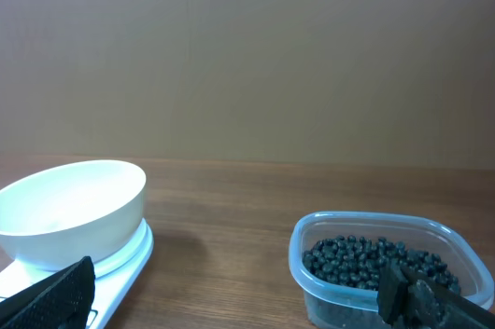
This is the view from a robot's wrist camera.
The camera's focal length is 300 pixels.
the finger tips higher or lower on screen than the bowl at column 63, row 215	lower
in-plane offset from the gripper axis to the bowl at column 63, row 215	left by 23.5 cm, then down by 14.9 cm
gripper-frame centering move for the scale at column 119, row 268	left by 13.7 cm, then down by 16.9 cm
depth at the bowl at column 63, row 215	39.2 cm
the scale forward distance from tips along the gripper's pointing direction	18.4 cm
